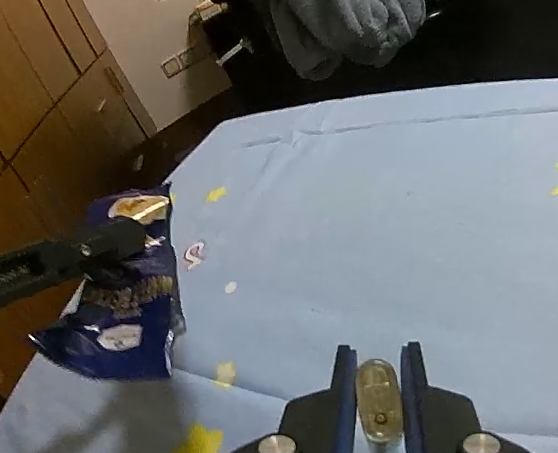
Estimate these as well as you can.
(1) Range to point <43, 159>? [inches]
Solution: approx. 32.9 inches
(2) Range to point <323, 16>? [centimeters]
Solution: approx. 72.3 centimeters
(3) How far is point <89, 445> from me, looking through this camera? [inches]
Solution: approx. 10.9 inches
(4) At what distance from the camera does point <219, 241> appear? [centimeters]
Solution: approx. 38.1 centimeters
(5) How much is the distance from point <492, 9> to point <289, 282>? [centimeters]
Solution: approx. 69.9 centimeters
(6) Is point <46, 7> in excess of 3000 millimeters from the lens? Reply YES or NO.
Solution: NO
